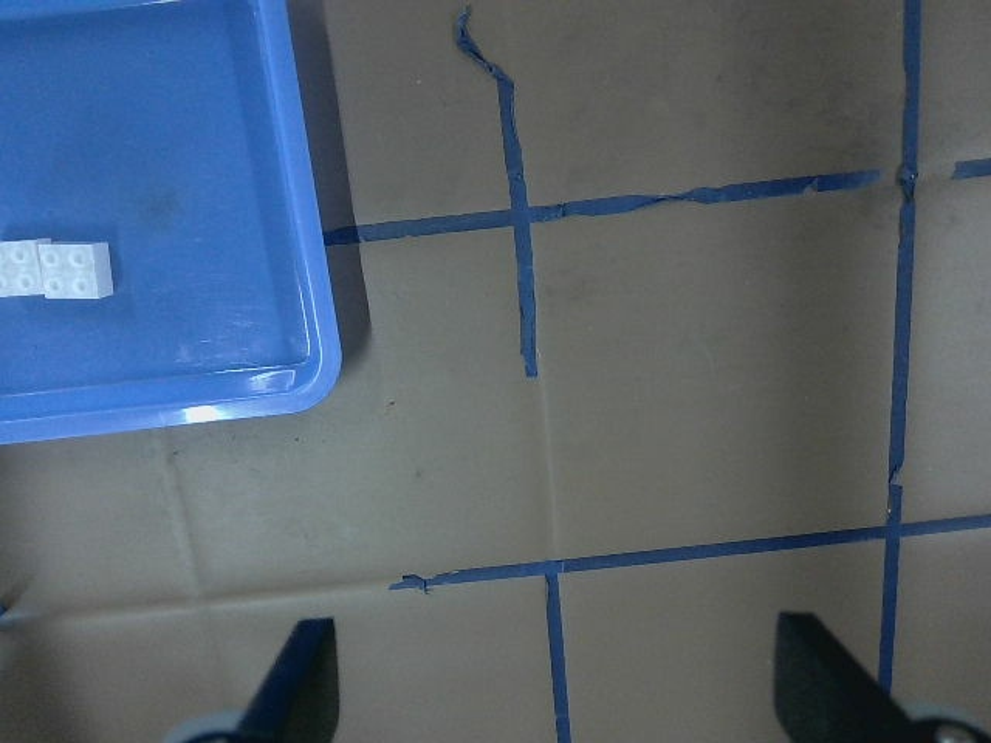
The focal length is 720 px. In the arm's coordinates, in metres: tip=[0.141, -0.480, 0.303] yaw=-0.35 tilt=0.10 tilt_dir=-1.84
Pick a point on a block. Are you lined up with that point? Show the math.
Block: at (73, 267)
Going straight down, the gripper lands at: (514, 369)
Gap right in the picture ≈ -0.259 m
Gap up in the picture ≈ 0.073 m
Picture right, in the arm's axes = (cos(yaw), sin(yaw)) = (cos(-0.35), sin(-0.35)) = (0.939, -0.343)
Picture up, in the arm's axes = (-sin(yaw), cos(yaw)) = (0.343, 0.939)
Move = gap right × picture right + gap up × picture up = -0.259 × (0.939, -0.343) + 0.073 × (0.343, 0.939) = (-0.218, 0.157) m
Target = tip + move = (0.141, -0.480) + (-0.218, 0.157) = (-0.077, -0.323) m
Distance to move = √((-0.218)² + 0.157²) = 0.269 m
Lined up (within 0.02 m)? 0.269 ≥ 0.02, so no
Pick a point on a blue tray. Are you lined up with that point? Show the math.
Blue tray: at (152, 135)
Going straight down, the gripper lands at: (514, 369)
Gap right in the picture ≈ -0.211 m
Gap up in the picture ≈ 0.147 m
Picture right, in the arm's axes = (cos(yaw), sin(yaw)) = (cos(-0.35), sin(-0.35)) = (0.939, -0.343)
Picture up, in the arm's axes = (-sin(yaw), cos(yaw)) = (0.343, 0.939)
Move = gap right × picture right + gap up × picture up = -0.211 × (0.939, -0.343) + 0.147 × (0.343, 0.939) = (-0.148, 0.210) m
Target = tip + move = (0.141, -0.480) + (-0.148, 0.210) = (-0.007, -0.270) m
Distance to move = √((-0.148)² + 0.210²) = 0.257 m
Lined up (within 0.02 m)? 0.257 ≥ 0.02, so no
